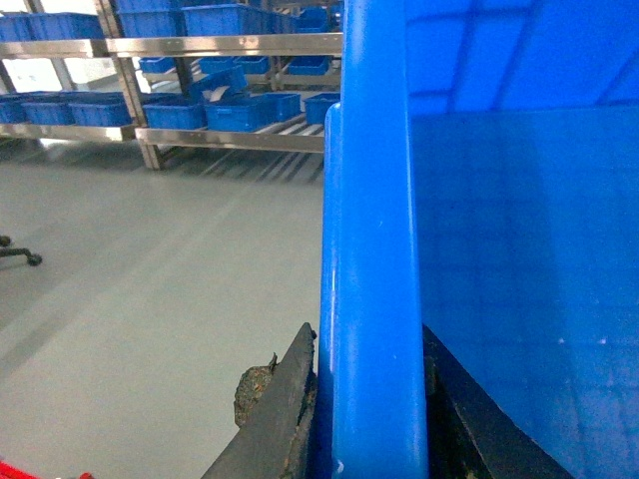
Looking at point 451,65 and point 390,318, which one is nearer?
point 390,318

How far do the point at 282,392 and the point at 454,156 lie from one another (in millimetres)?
228

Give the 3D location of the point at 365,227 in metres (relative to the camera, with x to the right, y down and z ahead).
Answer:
(0.007, -0.004, 0.081)

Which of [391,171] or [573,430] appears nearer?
[391,171]

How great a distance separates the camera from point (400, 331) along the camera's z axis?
0.073 meters

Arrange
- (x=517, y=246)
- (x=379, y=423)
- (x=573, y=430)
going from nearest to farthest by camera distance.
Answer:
(x=379, y=423) < (x=573, y=430) < (x=517, y=246)

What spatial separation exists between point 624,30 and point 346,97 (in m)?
0.205

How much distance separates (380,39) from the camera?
10.1 cm

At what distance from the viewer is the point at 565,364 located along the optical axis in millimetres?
217

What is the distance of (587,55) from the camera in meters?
0.231

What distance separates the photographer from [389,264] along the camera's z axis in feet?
0.255

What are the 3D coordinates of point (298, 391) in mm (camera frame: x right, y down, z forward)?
(-6, 27, 76)

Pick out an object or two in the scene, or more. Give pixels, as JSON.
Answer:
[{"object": "shelf", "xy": [230, 135]}]

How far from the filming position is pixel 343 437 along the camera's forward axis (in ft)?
0.221

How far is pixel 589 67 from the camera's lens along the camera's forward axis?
0.240 metres

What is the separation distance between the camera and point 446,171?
0.261m

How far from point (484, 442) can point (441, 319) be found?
17.1cm

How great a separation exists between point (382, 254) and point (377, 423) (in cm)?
3.0
